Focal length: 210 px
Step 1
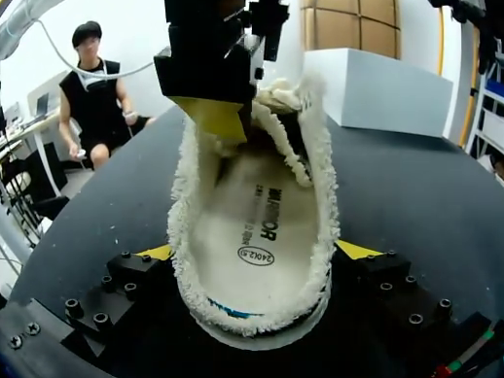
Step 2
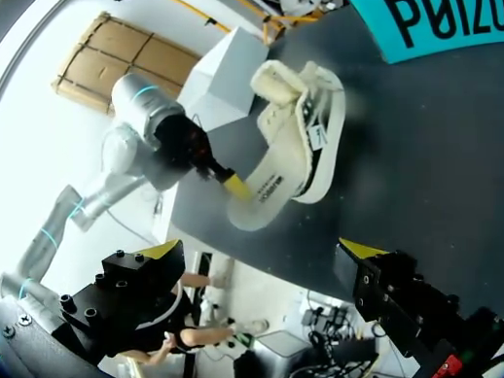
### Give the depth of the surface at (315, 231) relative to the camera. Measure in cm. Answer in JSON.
{"estimate_cm": 30.4}

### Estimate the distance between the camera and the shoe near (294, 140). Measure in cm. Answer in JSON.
{"estimate_cm": 30.7}

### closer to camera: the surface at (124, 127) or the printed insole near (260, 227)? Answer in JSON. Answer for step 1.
{"estimate": "printed insole near (260, 227)"}

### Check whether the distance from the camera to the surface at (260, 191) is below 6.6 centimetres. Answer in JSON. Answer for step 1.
{"estimate": false}

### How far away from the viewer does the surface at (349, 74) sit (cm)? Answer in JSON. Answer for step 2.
{"estimate_cm": 32.0}

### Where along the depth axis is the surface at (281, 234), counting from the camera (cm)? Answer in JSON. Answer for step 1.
{"estimate_cm": 10.7}

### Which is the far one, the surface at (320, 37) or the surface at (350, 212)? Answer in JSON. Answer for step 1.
{"estimate": "surface at (320, 37)"}

